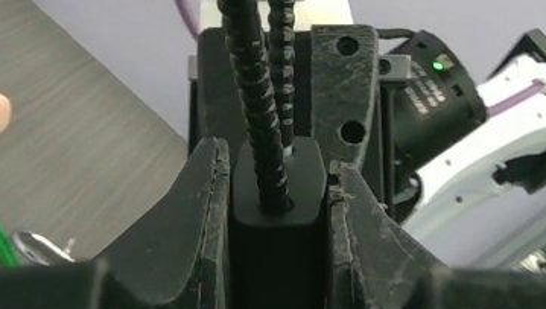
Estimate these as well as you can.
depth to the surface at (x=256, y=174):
0.12 meters
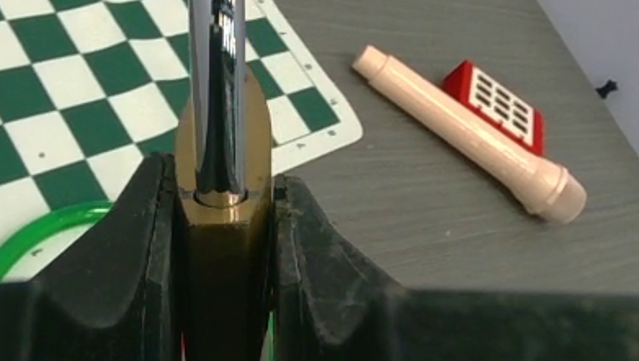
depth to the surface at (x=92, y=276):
0.08 meters
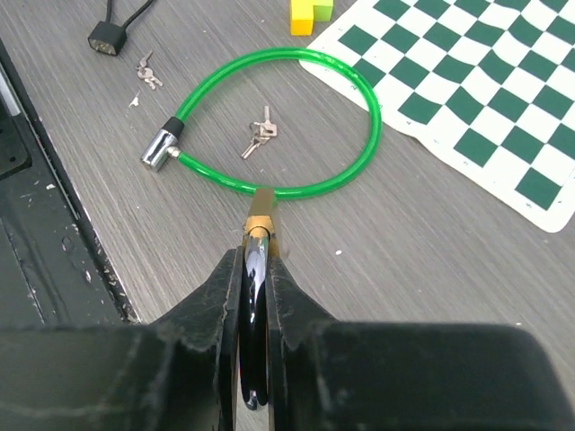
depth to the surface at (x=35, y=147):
0.39 meters
